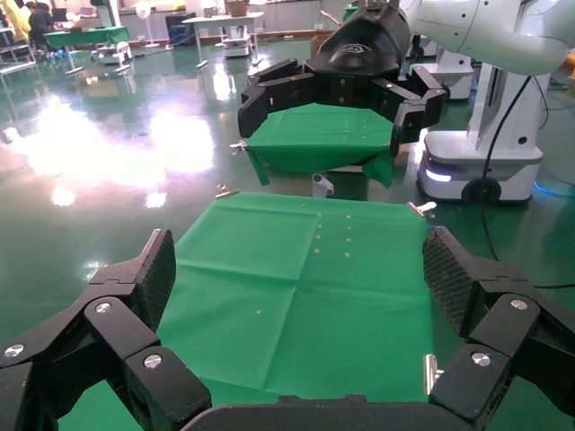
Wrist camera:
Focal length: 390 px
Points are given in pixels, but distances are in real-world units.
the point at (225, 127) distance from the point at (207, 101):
94 centimetres
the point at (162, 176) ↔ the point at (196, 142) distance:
66 centimetres
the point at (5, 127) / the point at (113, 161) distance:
157 centimetres
